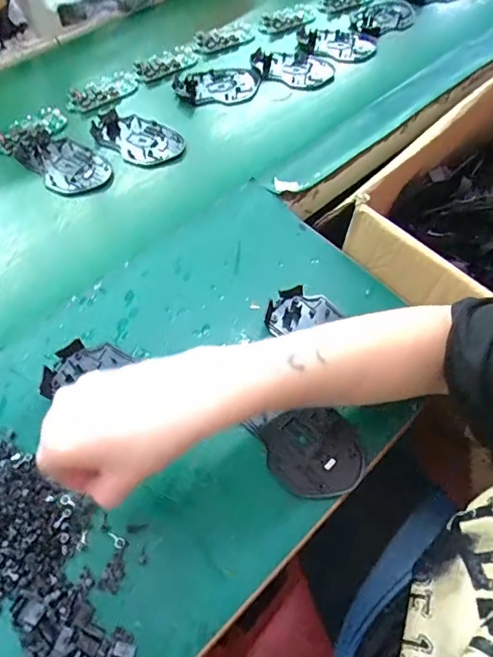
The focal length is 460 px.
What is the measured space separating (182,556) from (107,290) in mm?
251

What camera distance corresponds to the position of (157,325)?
43.4cm

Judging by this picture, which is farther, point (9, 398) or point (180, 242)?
point (180, 242)

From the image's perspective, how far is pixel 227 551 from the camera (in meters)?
0.339

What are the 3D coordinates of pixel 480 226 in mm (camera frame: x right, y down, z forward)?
(294, -129, 575)

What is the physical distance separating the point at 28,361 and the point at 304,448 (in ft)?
0.826

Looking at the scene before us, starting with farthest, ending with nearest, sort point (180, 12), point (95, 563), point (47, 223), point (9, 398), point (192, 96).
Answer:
point (180, 12), point (192, 96), point (47, 223), point (9, 398), point (95, 563)

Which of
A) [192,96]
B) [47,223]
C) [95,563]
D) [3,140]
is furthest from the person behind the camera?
[192,96]

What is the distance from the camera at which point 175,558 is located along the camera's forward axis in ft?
1.100

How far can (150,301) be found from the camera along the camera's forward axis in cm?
44.5

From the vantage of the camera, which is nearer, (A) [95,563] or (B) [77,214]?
(A) [95,563]

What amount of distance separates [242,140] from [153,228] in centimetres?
19.2

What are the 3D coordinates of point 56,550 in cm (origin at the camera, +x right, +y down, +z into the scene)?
(-13.6, 16.0, 32.9)

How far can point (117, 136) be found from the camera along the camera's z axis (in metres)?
0.572

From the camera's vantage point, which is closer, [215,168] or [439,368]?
[439,368]

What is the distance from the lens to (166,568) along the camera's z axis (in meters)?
0.332

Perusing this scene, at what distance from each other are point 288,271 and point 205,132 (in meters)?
0.240

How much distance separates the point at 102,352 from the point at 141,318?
0.049 meters

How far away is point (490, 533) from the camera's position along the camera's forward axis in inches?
12.19

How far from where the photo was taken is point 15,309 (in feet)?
1.452

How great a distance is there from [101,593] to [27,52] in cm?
69.6

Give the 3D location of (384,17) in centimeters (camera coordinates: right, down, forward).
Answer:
(21.3, -48.0, 70.6)

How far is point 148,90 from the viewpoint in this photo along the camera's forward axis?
615 millimetres
